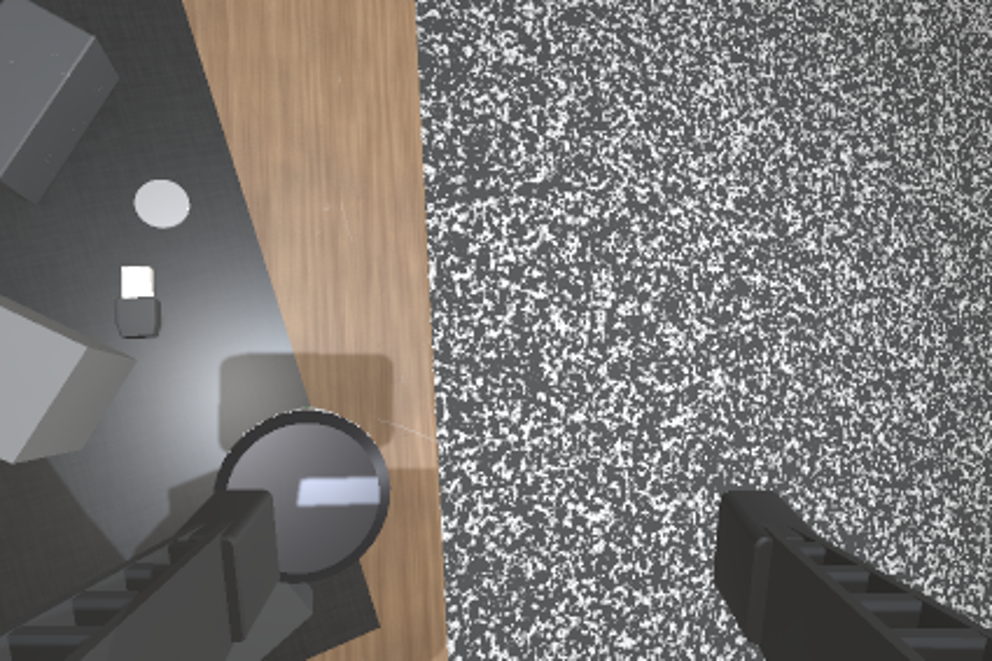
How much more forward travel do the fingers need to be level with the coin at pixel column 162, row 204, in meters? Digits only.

0.213

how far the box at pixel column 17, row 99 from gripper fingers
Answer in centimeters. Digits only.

28.6

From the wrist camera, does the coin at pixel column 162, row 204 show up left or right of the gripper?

left

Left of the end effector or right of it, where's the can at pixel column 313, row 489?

left

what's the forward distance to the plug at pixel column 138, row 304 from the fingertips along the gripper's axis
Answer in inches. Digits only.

7.2

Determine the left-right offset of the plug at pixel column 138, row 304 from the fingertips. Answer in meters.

left by 0.167

